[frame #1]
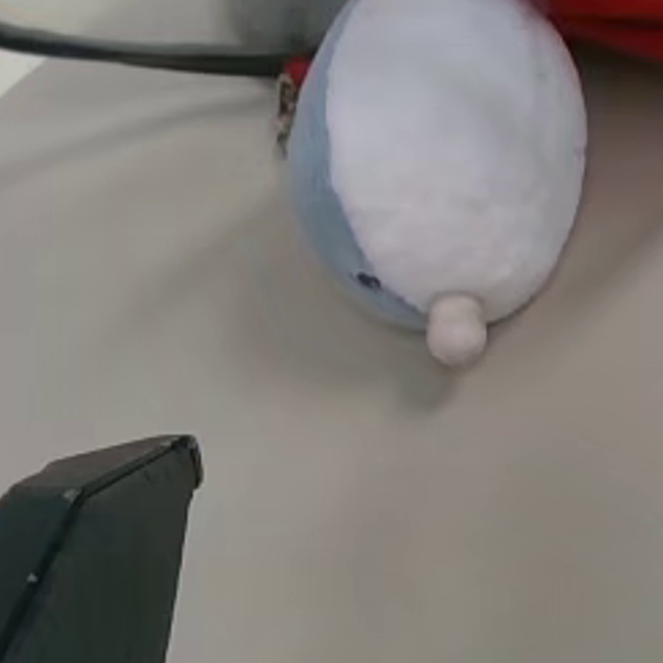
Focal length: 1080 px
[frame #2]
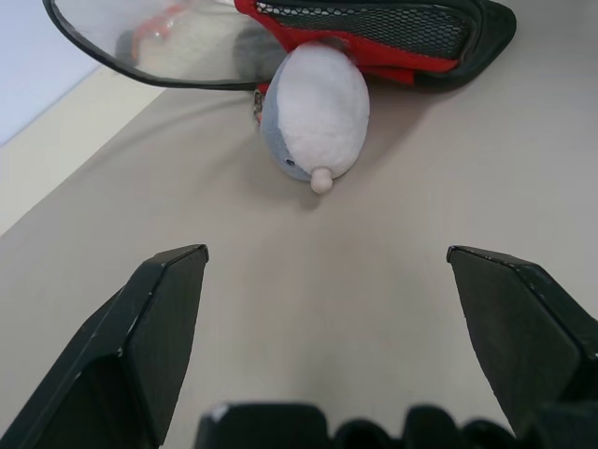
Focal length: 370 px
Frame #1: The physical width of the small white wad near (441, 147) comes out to 6.9 centimetres.
